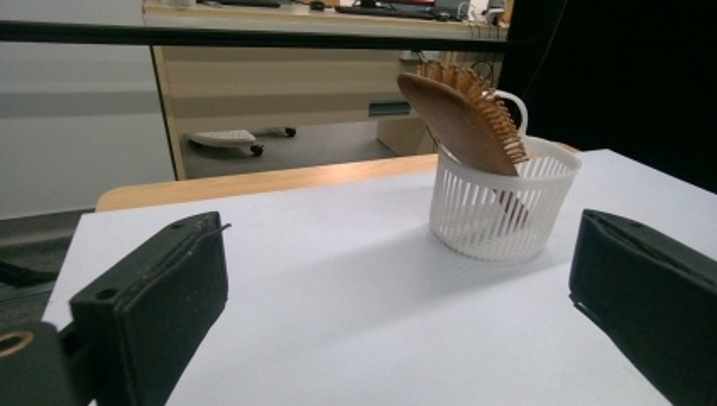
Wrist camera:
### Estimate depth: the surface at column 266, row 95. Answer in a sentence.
The distance between the lens and the surface at column 266, row 95 is 1395 mm.

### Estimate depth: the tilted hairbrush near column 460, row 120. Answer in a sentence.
The distance between the lens and the tilted hairbrush near column 460, row 120 is 257 mm.

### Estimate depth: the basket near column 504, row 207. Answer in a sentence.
The distance between the lens and the basket near column 504, row 207 is 313 mm.

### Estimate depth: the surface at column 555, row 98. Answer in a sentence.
The distance between the lens and the surface at column 555, row 98 is 1458 mm.

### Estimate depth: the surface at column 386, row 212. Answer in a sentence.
The distance between the lens and the surface at column 386, row 212 is 420 mm.

